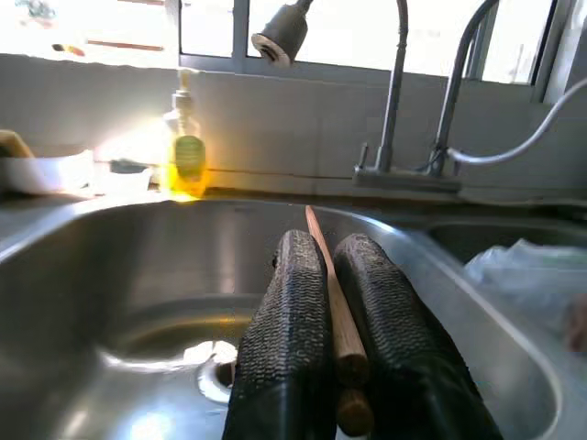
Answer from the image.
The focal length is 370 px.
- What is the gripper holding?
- Thin wooden sticks, like chopsticks
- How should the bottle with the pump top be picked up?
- Grip its body and keep it upright
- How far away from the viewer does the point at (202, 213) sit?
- 22.7in.
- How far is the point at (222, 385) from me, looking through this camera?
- 19.2in.
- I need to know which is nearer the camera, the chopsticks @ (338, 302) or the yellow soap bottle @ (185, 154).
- The chopsticks.
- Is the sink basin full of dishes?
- No
